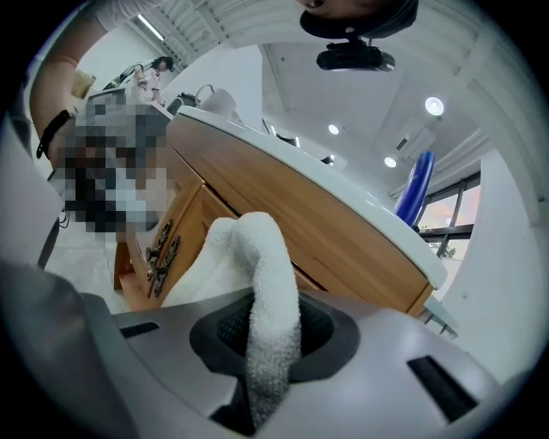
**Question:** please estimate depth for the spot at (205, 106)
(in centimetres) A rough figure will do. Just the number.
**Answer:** 26

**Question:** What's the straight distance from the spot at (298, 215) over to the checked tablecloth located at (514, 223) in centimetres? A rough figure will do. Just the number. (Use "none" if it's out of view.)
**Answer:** none

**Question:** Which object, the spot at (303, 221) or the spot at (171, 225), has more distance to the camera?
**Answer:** spot at (171, 225)

